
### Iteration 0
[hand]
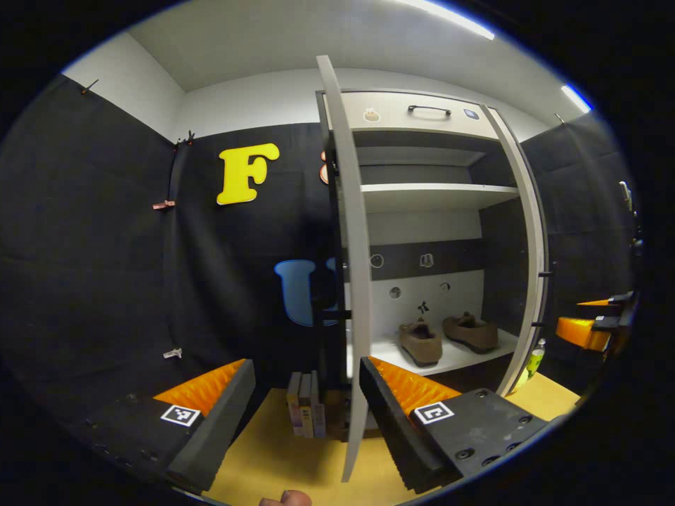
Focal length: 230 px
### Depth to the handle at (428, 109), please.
41.9 cm

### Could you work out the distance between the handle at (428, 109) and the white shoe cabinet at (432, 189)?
24.5 cm

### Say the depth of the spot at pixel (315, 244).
89.6 cm

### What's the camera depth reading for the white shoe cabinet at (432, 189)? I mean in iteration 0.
45.7 cm

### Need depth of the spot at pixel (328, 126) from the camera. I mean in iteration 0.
43.3 cm


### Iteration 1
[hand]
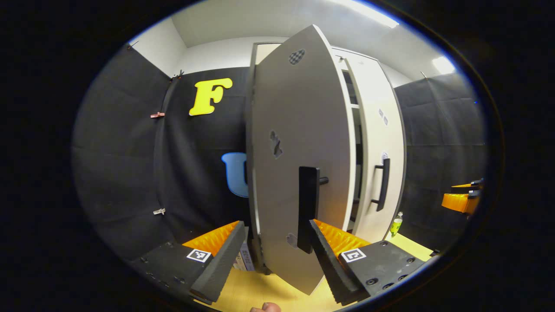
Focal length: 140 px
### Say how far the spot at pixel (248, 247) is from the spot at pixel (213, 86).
112.1 cm

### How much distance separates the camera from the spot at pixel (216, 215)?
79.9 cm

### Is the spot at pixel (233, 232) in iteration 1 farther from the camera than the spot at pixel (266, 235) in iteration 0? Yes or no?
No

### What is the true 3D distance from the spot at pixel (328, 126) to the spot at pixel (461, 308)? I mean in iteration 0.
74.2 cm

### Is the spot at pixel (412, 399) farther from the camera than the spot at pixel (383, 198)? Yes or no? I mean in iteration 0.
No

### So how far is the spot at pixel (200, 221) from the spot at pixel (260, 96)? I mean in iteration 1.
93.1 cm

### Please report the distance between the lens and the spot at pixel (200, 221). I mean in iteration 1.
75.5 cm

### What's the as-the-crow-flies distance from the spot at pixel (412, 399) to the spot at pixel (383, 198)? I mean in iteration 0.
50.6 cm

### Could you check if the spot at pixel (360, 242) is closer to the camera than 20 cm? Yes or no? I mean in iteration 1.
Yes

